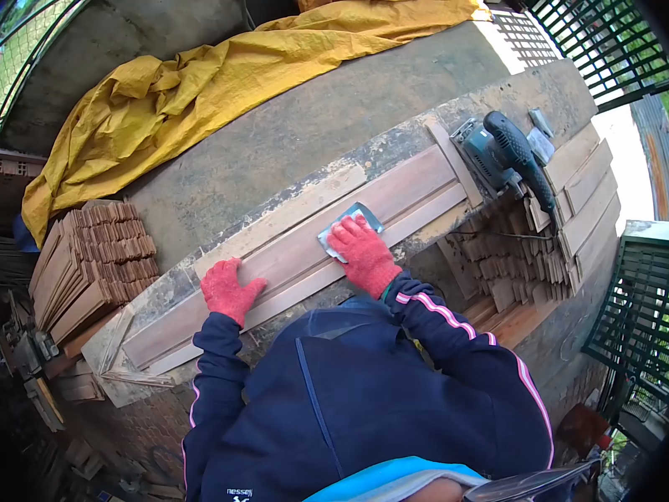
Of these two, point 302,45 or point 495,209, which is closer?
point 495,209

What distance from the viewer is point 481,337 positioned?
0.331 metres

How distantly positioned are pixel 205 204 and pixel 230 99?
610 millimetres

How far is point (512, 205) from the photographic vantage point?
0.688 metres

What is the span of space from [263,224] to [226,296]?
17.1 cm

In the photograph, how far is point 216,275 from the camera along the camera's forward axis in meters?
0.458

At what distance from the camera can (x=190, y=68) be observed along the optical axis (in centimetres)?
99.0

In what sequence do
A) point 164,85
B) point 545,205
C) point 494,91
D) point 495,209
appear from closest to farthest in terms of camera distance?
point 545,205, point 494,91, point 495,209, point 164,85

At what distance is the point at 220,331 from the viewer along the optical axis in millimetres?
396

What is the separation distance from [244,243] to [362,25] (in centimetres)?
146.0

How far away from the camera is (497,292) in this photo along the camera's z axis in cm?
101.7

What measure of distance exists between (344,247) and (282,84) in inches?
45.50

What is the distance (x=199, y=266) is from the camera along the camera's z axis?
20.74 inches

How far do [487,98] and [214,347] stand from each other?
85.2cm

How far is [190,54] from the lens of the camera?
100.0 cm

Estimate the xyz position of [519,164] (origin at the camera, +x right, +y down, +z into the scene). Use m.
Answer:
(0.370, -0.166, 0.391)

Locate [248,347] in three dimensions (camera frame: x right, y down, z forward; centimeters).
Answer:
(-19.8, 22.6, 54.6)

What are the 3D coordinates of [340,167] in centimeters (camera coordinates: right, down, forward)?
(1.4, -17.4, 52.3)

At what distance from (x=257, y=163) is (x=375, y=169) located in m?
0.869

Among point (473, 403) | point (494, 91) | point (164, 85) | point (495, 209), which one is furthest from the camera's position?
point (164, 85)

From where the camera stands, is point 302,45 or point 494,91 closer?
point 494,91

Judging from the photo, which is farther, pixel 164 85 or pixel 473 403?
pixel 164 85

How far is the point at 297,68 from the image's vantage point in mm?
1152
